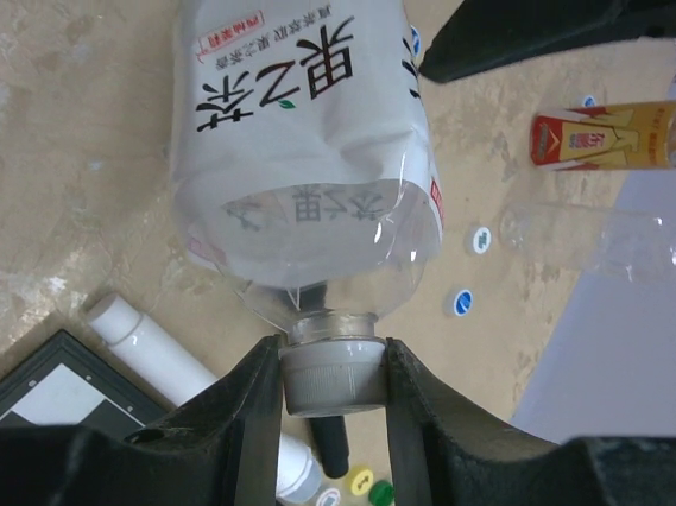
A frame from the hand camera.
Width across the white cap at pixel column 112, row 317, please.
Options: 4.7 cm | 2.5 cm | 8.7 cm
2.5 cm
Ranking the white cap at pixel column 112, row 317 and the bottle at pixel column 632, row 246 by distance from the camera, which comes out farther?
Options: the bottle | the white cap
the bottle
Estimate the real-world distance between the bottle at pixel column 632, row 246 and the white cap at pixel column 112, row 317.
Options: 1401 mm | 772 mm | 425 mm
425 mm
